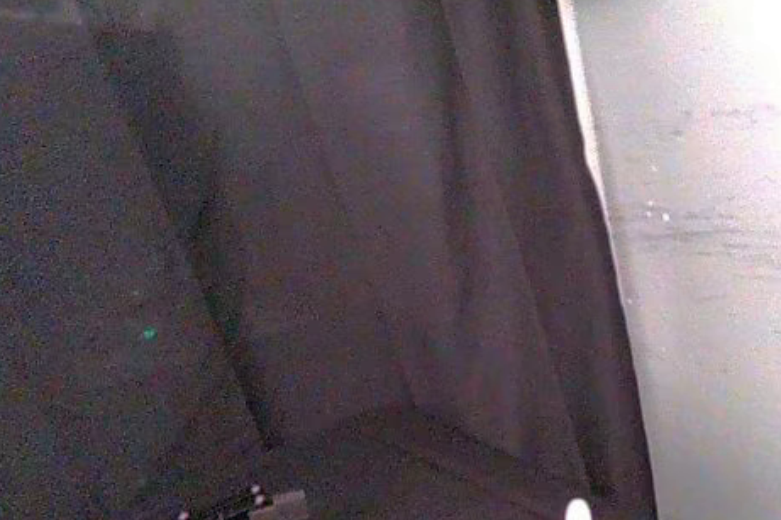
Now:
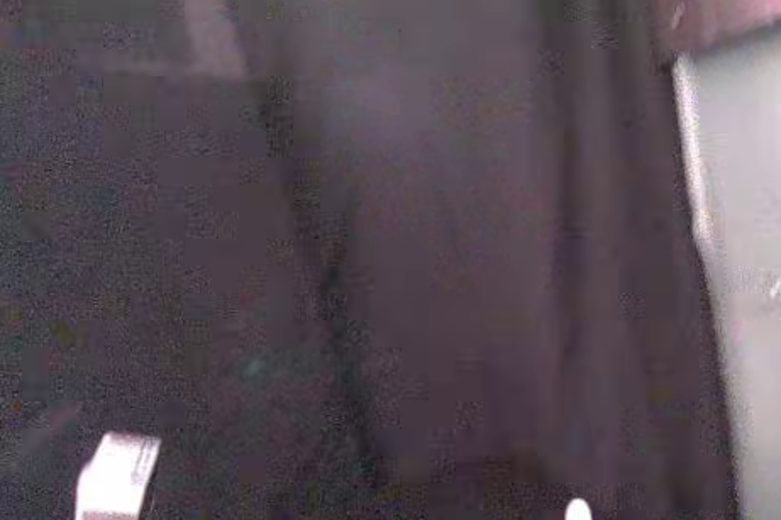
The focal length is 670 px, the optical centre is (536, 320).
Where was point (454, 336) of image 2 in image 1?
[342, 287]
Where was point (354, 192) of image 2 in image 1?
[216, 138]
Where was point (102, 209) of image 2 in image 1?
out of view
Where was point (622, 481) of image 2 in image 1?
[530, 425]
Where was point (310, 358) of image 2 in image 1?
[185, 319]
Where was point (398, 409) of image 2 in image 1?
[288, 367]
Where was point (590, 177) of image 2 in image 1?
[473, 113]
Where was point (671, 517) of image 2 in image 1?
[583, 456]
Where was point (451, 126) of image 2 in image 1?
[318, 63]
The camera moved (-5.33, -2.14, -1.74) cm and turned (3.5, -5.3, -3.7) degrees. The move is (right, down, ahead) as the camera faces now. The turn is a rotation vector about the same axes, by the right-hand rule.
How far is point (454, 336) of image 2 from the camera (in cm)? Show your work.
Match in image 1: (342, 287)
Lens distortion: small
Without the rotation = (342, 287) rotated by (-3.5, 5.3, 3.7) degrees = (409, 318)
Disparity in x = 409 - 454 = -45 px
Pixels from centre = 409 - 536 = -127 px
Depth = (focal length · move right - pixels from centre · move ahead) / disparity = (670 · (-5.33) - (-127) · (-1.74)) / (-45) = (-3571.1 - 220.98) / (-45) = -3792.08 / (-45) = 84.3 cm
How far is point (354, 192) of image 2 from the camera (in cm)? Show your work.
Match in image 1: (216, 138)
Lens distortion: small
Without the rotation = (216, 138) rotated by (-3.5, 5.3, 3.7) degrees = (303, 170)
Disparity in x = 303 - 354 = -51 px
Pixels from centre = 303 - 536 = -233 px
Depth = (focal length · move right - pixels from centre · move ahead) / disparity = (670 · (-5.33) - (-233) · (-1.74)) / (-51) = (-3571.1 - 405.42) / (-51) = -3976.52 / (-51) = 78.0 cm
